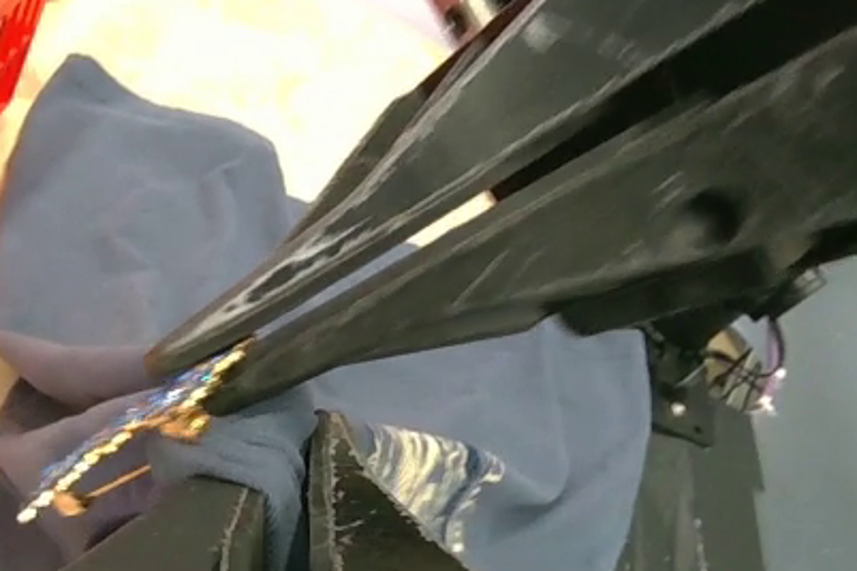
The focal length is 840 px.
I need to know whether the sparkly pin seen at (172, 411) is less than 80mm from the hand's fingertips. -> Yes
